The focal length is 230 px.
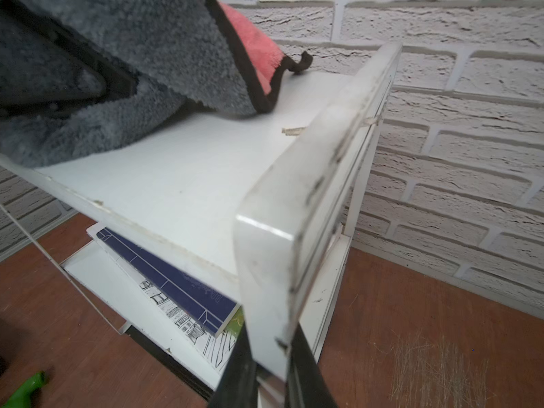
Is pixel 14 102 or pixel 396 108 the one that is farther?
pixel 396 108

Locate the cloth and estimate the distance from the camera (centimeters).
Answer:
(155,53), 9.5 centimeters

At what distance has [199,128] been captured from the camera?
0.127 m

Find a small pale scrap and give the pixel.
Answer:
(292, 130)

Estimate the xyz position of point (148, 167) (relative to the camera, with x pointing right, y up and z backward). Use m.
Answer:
(-0.054, 0.015, -0.101)

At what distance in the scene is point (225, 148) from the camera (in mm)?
109

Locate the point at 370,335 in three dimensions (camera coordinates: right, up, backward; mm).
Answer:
(160, -199, -374)

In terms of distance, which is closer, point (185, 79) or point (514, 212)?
point (185, 79)

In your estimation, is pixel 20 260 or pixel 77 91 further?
pixel 20 260

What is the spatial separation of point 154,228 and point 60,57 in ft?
0.298

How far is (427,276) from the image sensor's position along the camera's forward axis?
17.44 inches

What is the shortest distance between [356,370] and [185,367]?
0.833 ft

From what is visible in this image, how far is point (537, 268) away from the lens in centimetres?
38.5

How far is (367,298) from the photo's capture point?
1.368 feet

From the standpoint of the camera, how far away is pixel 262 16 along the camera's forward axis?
0.377 meters

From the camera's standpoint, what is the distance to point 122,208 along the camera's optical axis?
83mm

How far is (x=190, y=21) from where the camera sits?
9.4 cm

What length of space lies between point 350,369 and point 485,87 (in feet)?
1.343

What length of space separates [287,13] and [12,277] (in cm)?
71.8
